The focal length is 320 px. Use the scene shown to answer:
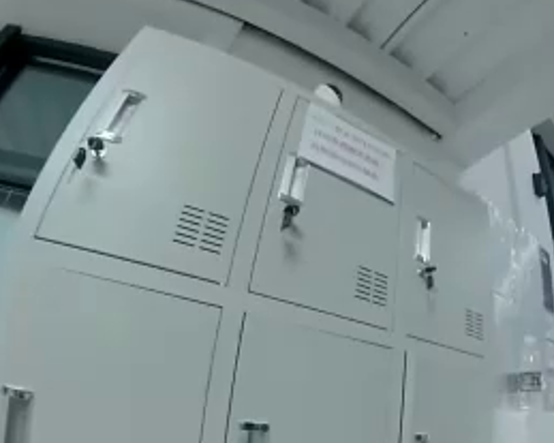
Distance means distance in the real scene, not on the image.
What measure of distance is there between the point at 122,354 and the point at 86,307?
7.3cm

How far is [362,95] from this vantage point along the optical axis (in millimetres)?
1598

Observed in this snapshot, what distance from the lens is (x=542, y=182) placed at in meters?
2.054

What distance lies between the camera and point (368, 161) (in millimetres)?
681

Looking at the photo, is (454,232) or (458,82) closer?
(454,232)

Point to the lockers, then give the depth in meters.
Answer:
(223, 379), 0.391 meters

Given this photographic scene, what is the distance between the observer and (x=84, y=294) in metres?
0.391

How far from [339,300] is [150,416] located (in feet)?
1.054

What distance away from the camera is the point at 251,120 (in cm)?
61.1

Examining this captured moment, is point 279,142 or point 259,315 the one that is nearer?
point 259,315

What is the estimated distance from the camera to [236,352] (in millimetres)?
415

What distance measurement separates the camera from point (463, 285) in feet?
2.092

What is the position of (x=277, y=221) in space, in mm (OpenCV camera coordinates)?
(0, 0, 535)

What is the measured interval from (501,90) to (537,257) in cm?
86.6

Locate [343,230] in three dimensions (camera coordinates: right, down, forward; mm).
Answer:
(114, 12, 575)

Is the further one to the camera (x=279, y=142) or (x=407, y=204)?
(x=407, y=204)

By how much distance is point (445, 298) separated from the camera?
600 mm

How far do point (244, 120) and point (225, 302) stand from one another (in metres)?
0.325
